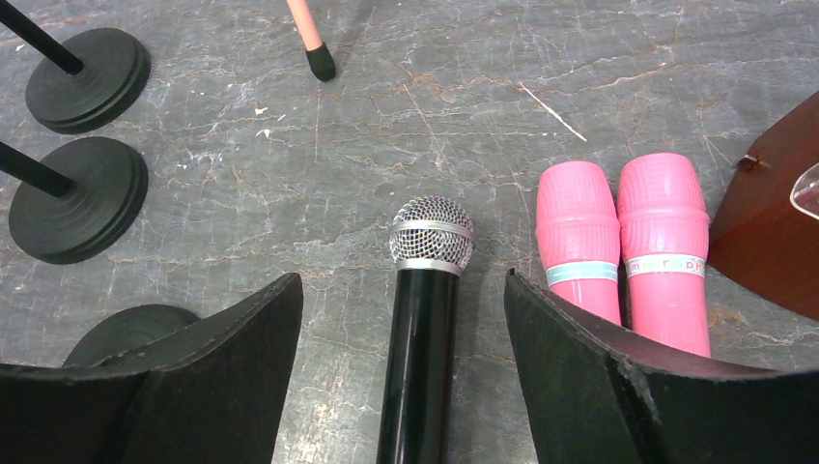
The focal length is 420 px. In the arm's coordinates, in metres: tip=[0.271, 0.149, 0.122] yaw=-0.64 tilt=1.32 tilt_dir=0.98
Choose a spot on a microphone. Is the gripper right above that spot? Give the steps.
Microphone: pixel (431, 232)
Going straight down, the gripper lands at: (425, 320)
Offset right in the picture ≈ 0.005 m
Offset up in the picture ≈ 0.046 m
Picture right, in the arm's axes = (cos(yaw), sin(yaw)) = (cos(-0.64), sin(-0.64)) = (0.802, -0.597)
Picture up, in the arm's axes = (-sin(yaw), cos(yaw)) = (0.597, 0.802)
Move = offset right × picture right + offset up × picture up = 0.005 × (0.802, -0.597) + 0.046 × (0.597, 0.802) = (0.031, 0.034) m
Goal = tip + move = (0.271, 0.149) + (0.031, 0.034) = (0.302, 0.183) m
Length of the move = √(0.031² + 0.034²) = 0.046 m
Lined up (within 0.02 m)? 0.046 ≥ 0.02, so no
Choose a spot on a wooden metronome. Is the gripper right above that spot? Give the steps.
Wooden metronome: pixel (763, 253)
Going straight down, the gripper lands at: (425, 320)
Offset right in the picture ≈ 0.170 m
Offset up in the picture ≈ 0.032 m
Picture right, in the arm's axes = (cos(yaw), sin(yaw)) = (cos(-0.64), sin(-0.64)) = (0.802, -0.597)
Picture up, in the arm's axes = (-sin(yaw), cos(yaw)) = (0.597, 0.802)
Move = offset right × picture right + offset up × picture up = 0.170 × (0.802, -0.597) + 0.032 × (0.597, 0.802) = (0.155, -0.076) m
Goal = tip + move = (0.271, 0.149) + (0.155, -0.076) = (0.426, 0.073) m
Length of the move = √(0.155² + (-0.076)²) = 0.173 m
Lined up (within 0.02 m)? 0.173 ≥ 0.02, so no
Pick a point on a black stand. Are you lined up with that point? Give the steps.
Black stand: pixel (89, 77)
Going straight down, the gripper lands at: (425, 320)
Offset right in the picture ≈ -0.302 m
Offset up in the picture ≈ 0.234 m
Picture right, in the arm's axes = (cos(yaw), sin(yaw)) = (cos(-0.64), sin(-0.64)) = (0.802, -0.597)
Picture up, in the arm's axes = (-sin(yaw), cos(yaw)) = (0.597, 0.802)
Move = offset right × picture right + offset up × picture up = -0.302 × (0.802, -0.597) + 0.234 × (0.597, 0.802) = (-0.103, 0.368) m
Goal = tip + move = (0.271, 0.149) + (-0.103, 0.368) = (0.168, 0.517) m
Length of the move = √((-0.103)² + 0.368²) = 0.382 m
Lined up (within 0.02 m)? 0.382 ≥ 0.02, so no
